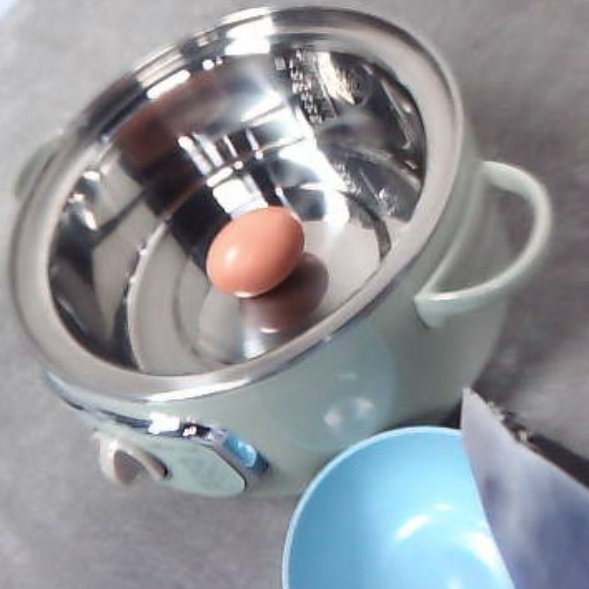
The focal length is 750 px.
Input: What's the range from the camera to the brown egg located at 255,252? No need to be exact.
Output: 0.39 m
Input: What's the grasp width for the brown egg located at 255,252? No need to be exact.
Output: 0.06 m
